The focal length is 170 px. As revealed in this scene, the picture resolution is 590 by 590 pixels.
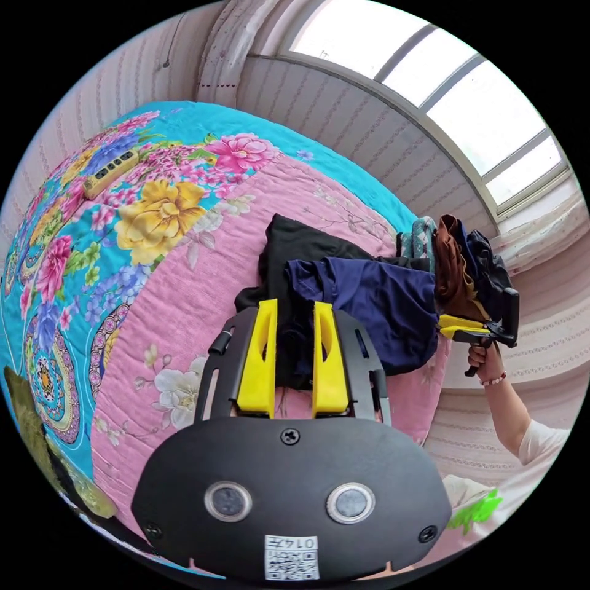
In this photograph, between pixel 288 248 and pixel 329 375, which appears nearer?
pixel 329 375

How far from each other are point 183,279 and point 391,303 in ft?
1.170

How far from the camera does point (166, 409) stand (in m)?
0.189

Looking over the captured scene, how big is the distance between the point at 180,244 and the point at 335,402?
1.068ft

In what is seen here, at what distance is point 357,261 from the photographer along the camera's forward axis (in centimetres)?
27.8

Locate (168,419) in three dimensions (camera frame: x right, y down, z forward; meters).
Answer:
(-0.203, 0.184, 0.184)

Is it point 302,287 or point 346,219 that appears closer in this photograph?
point 302,287

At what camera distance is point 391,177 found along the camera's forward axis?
867 mm

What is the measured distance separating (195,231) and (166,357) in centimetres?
21.9

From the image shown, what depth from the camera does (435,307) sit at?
27.2cm

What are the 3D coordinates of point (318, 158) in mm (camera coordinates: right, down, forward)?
(69, -483, 463)

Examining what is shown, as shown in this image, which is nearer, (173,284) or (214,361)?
(214,361)

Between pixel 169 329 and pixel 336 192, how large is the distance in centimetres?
51.8

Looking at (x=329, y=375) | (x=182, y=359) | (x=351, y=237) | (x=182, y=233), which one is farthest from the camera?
(x=351, y=237)

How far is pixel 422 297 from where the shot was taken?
0.894ft

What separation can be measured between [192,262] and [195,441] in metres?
0.282

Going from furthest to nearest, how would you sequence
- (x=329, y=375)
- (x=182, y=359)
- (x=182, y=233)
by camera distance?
(x=182, y=233) → (x=182, y=359) → (x=329, y=375)

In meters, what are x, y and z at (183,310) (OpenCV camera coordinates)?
(-0.181, 0.015, 0.237)

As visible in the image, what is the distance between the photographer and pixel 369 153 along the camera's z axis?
2.662ft

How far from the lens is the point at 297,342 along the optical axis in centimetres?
21.0

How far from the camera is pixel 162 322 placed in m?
0.220

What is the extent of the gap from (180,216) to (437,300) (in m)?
0.576

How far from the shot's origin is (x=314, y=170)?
43.6cm
